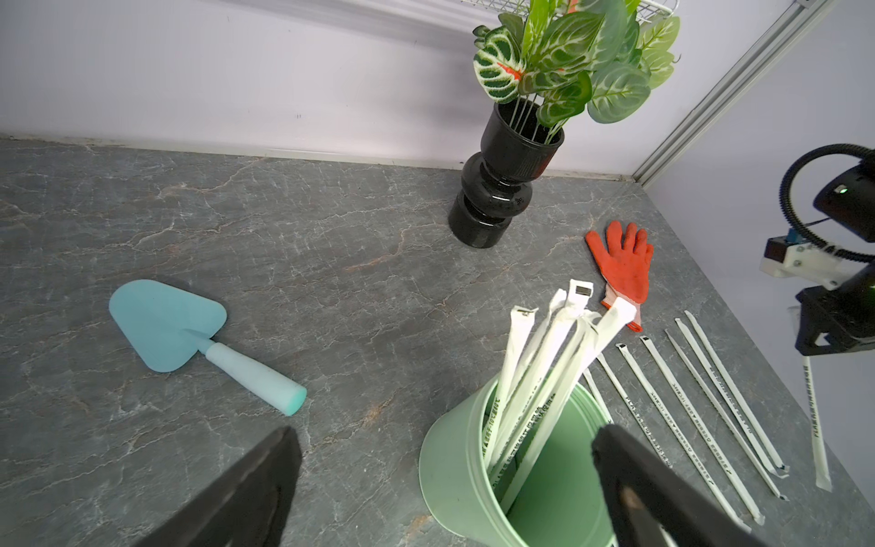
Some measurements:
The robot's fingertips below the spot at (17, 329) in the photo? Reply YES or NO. YES
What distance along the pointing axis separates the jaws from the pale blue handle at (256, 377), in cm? ~14.8 cm
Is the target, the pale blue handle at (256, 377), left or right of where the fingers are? Left
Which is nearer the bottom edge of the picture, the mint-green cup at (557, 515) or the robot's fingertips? The mint-green cup at (557, 515)
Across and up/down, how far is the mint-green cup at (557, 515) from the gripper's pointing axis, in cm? Right by 8.6 cm, down by 16.6 cm
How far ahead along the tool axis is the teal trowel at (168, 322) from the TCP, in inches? ~7.3 in
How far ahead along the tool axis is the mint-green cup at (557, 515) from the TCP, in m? ~0.063 m
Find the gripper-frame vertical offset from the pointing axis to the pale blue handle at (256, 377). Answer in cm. Down by 12.2 cm
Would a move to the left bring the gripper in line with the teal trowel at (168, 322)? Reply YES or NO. YES
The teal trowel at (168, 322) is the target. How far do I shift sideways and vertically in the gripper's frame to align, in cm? Left by 26.7 cm, down by 9.1 cm
